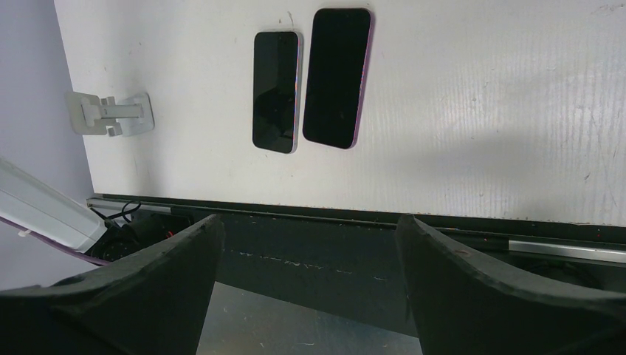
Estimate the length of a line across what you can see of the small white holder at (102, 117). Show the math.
Real span ≈ 6.5 cm
Opposite edges: (109, 97), (109, 135)
Apparent span = 135 - 97 = 38 px
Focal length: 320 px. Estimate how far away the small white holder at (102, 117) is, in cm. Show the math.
Distance = focal length × real span / apparent span = 320 × 6.5 / 38 = 54.7 cm
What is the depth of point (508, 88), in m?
0.276
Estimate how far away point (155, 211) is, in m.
0.618
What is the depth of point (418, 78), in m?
0.314
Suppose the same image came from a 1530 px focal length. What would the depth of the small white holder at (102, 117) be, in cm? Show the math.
Distance = focal length × real span / apparent span = 1530 × 6.5 / 38 = 261.7 cm
